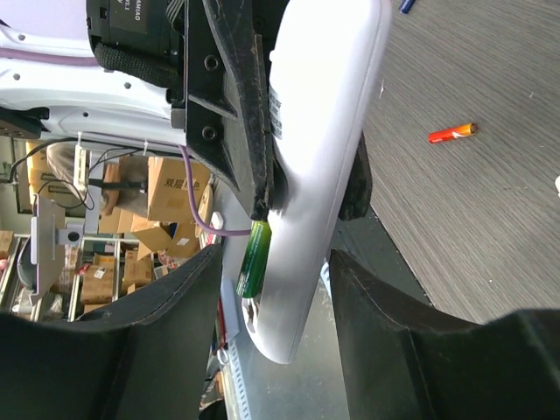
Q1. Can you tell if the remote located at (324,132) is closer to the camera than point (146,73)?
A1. yes

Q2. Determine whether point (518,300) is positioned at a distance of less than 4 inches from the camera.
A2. no

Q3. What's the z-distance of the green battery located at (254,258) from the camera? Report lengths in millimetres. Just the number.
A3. 135

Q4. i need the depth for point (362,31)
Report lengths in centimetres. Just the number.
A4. 7.7

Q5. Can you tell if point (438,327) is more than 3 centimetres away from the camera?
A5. yes

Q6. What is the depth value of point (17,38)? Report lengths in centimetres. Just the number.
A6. 29.4

